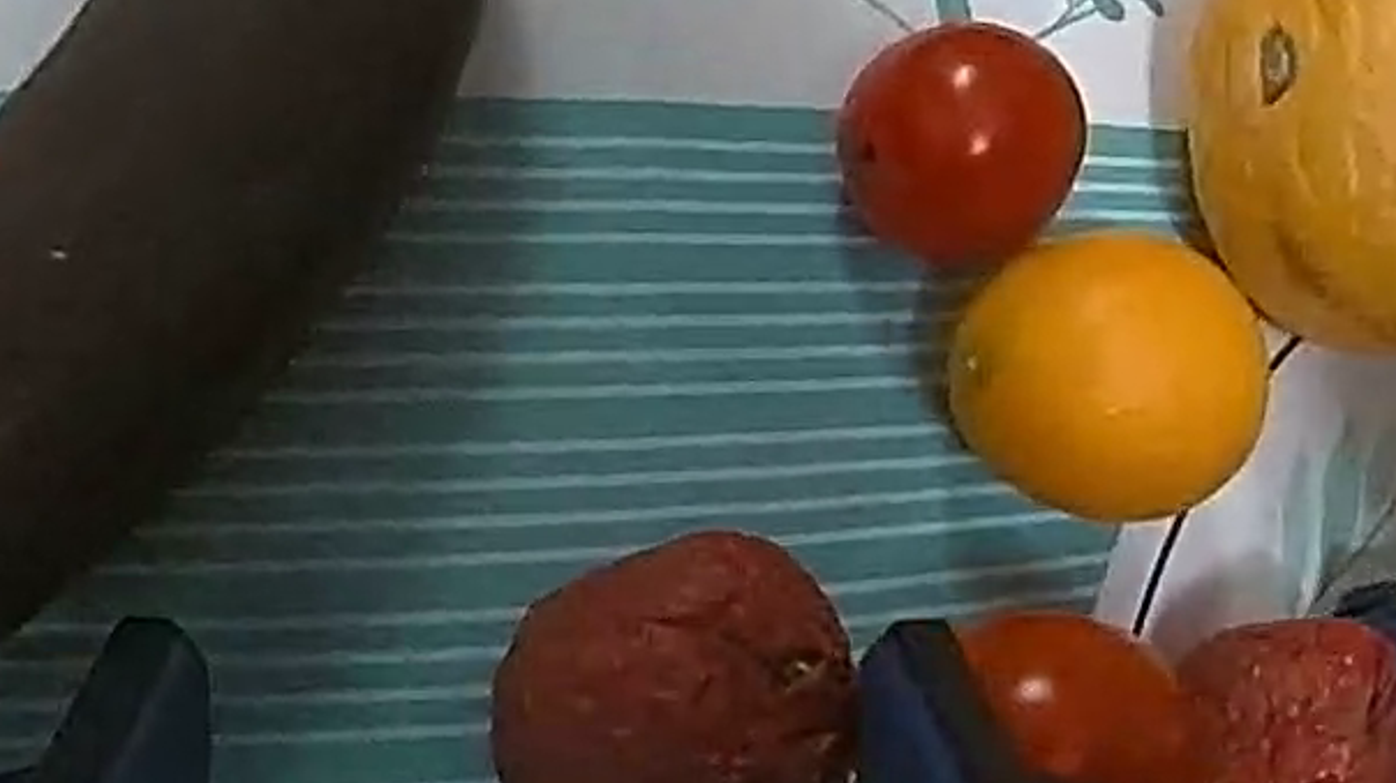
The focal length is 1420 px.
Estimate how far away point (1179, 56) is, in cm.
17.8
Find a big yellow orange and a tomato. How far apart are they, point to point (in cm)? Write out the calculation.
Big yellow orange: at (1387, 121), depth ≈ 13.3 cm
Tomato: at (962, 121), depth ≈ 13.9 cm
Offset in the image plane ≈ 4.9 cm
Depth offset = 13.9 - 13.3 = 0.6 cm
Straight-line distance = √(offset in the image plane² + depth offset²) = √(4.9² + 0.6²) = 4.9 cm
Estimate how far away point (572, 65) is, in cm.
15.5
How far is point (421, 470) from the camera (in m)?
0.138
